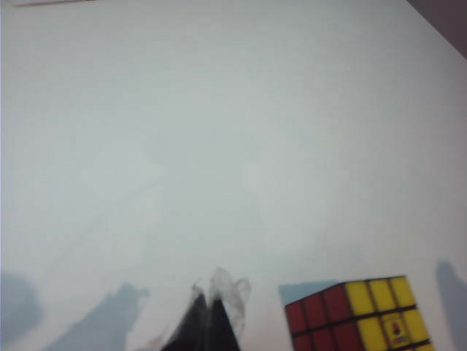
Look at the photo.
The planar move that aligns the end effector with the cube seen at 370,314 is 8.0 centimeters right and 7.5 centimeters down.
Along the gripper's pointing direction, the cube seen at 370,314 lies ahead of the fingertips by 5.9 centimeters.
